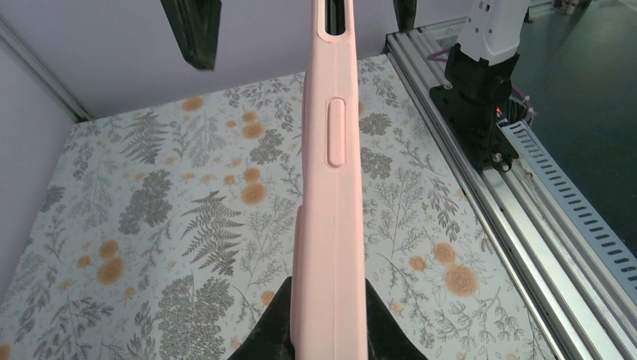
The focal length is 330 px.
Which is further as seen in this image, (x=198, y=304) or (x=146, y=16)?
(x=146, y=16)

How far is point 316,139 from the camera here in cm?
7.0

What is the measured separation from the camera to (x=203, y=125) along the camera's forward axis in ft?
2.125

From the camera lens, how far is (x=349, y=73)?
0.078 metres

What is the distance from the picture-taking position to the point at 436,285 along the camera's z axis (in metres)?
0.416

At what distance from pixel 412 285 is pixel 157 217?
0.408 meters

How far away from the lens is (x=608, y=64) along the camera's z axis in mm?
603

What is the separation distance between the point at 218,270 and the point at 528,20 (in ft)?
2.672

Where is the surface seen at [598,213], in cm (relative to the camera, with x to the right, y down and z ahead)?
(38.1, 4.7, 44.0)

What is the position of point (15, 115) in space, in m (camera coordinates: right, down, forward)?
(-0.547, -0.114, 0.579)

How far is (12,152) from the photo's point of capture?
55.7 cm

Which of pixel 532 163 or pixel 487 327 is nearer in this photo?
pixel 487 327

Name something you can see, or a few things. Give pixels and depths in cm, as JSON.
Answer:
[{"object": "case", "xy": [331, 226], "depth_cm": 6.1}]

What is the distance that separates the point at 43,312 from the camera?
0.458 meters

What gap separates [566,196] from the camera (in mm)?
461

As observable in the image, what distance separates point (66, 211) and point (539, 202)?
762 millimetres

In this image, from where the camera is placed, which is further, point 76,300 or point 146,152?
point 146,152

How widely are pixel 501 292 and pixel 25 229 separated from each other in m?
0.743
